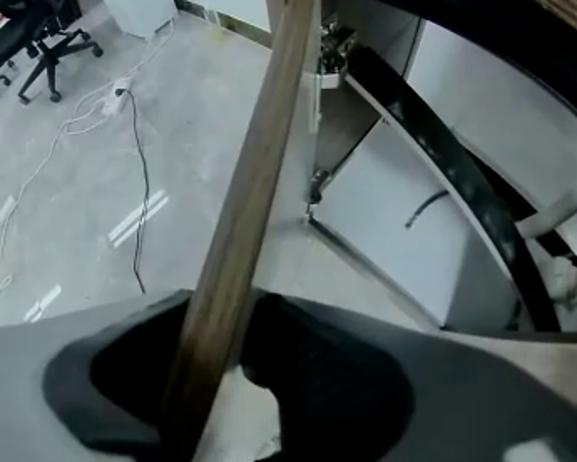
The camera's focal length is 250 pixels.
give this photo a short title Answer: wrist camera view over a pale floor
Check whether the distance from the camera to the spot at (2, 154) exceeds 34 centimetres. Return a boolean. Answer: true
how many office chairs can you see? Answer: there's one, partly in view at the top left.
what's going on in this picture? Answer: a gripper's view looks down past a long wooden strip at a shiny pale floor with cables on it, with an open white panel or door on the right.
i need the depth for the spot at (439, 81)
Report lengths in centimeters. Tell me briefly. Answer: It's about 56.3 centimetres away.
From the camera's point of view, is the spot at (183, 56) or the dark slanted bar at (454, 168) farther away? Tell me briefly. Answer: The spot at (183, 56) lies farther out.
